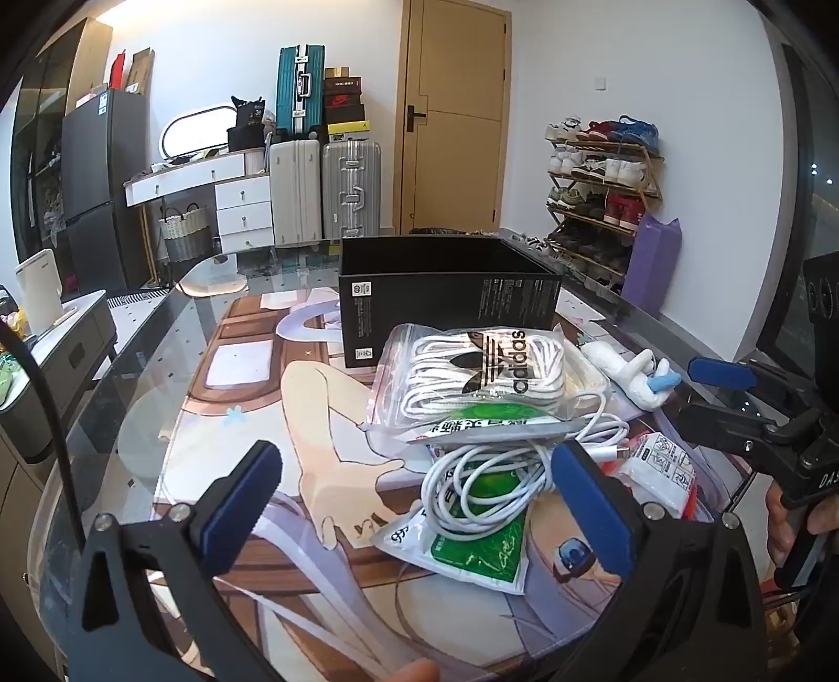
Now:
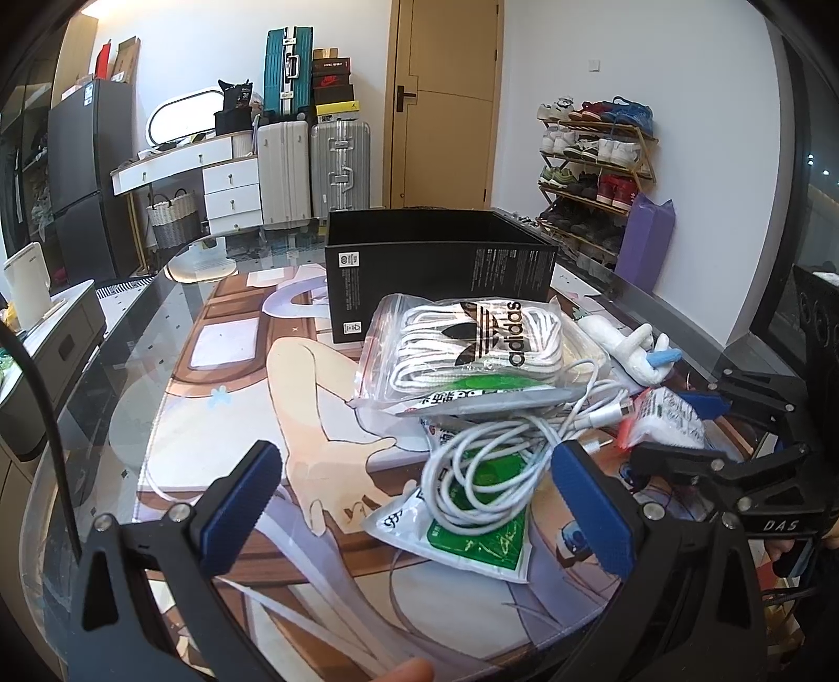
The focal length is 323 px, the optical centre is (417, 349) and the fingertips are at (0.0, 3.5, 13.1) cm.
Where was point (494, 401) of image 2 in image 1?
[499, 431]
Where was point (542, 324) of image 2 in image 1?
[546, 352]
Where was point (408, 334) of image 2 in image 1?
[417, 363]
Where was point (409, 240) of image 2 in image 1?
[419, 267]
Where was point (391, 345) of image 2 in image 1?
[402, 373]
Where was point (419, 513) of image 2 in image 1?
[424, 529]
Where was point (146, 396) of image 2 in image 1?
[153, 408]
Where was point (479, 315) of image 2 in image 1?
[485, 344]
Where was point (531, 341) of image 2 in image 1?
[535, 368]
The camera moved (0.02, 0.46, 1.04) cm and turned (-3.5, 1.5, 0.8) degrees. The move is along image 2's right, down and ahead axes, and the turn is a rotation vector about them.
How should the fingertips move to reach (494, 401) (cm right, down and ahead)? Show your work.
Match in image 1: (499, 431)
Lens distortion: small
Corrected for the turn = (499, 431) rotated by (3.5, -1.5, -0.8) degrees = (490, 409)
Disparity in y = 409 - 401 = 8 px, too small to triangulate
Estimated depth ~ 13.3 cm
Right of the camera = (x - centre x) * depth / focal length = (494 - 417) * 13.3 / 323 = 3.2 cm
Down from the camera = (y - centre y) * depth / focal length = (401 - 349) * 13.3 / 323 = 2.1 cm
From the fingertips = (right, down, depth) - fingertips = (3.2, 2.1, 13.3) - (0.0, 3.5, 13.1) = (3.2, -1.4, 0.2) cm
Would closing now pinch that exact spot? maybe
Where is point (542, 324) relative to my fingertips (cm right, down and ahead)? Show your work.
Match in image 1: (546, 352)
Lens distortion: small
Corrected for the turn = (546, 352) rotated by (3.5, -1.5, -0.8) degrees = (536, 331)
Disparity in y = 331 - 324 = 7 px, too small to triangulate
Estimated depth ~ 17.3 cm
Right of the camera ~ 7.1 cm
Down from the camera ~ -1.4 cm
From the fingertips = (right, down, depth) - fingertips = (7.1, -1.4, 17.3) - (0.0, 3.5, 13.1) = (7.1, -4.9, 4.2) cm
Would closing now pinch that exact spot? no
